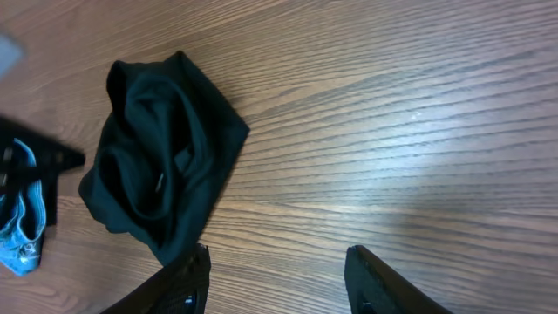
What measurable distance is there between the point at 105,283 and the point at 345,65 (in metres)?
0.455

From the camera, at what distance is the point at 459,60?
0.230 meters

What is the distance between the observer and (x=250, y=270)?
0.310m

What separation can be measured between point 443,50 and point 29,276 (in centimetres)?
74.1

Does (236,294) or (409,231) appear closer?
(409,231)

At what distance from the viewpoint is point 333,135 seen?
0.275 metres

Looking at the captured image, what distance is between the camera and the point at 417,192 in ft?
0.787

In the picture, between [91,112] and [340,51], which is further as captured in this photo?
[91,112]

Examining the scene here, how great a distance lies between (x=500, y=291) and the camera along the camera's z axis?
8.32 inches

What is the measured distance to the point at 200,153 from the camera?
11.96 inches

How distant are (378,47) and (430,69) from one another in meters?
0.049

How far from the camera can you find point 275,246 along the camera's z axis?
29.8 centimetres

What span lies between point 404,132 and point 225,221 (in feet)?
0.697

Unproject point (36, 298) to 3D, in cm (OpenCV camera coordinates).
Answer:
(-43.7, 26.0, 51.1)

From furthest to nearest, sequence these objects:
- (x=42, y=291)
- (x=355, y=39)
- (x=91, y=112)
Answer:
(x=42, y=291)
(x=91, y=112)
(x=355, y=39)

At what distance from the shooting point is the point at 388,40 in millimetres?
256

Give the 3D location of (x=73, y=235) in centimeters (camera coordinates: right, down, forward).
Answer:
(-33.7, 13.2, 46.6)
